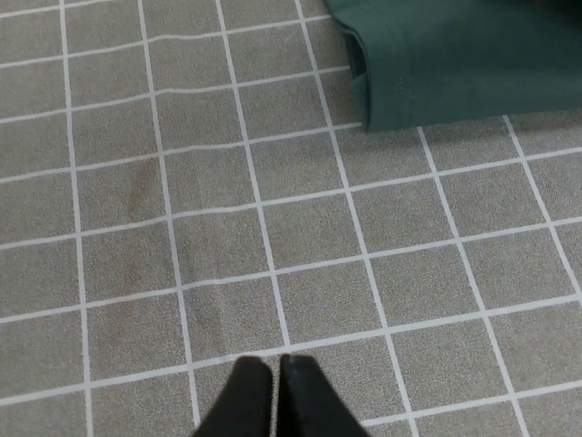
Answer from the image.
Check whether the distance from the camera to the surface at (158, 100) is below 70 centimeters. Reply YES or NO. YES.
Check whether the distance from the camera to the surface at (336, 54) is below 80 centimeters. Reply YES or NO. YES.
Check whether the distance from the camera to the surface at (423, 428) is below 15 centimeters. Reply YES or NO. NO.
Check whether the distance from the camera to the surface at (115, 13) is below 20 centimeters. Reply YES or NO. NO.
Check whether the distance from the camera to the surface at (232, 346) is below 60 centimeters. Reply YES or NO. YES.
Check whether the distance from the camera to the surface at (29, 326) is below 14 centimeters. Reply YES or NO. NO.
